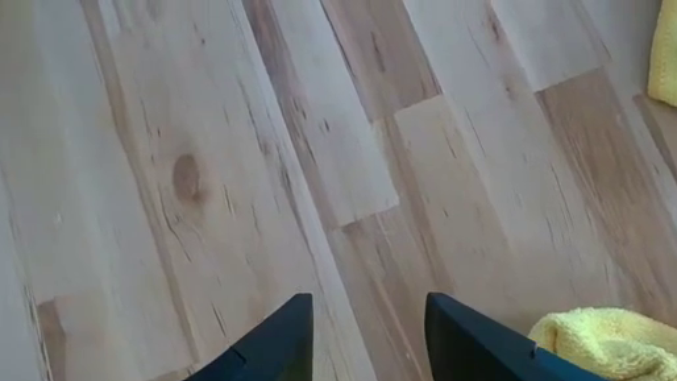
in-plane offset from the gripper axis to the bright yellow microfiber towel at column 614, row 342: right by 0.110 m, down by 0.051 m
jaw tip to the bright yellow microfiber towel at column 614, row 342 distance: 0.136 m
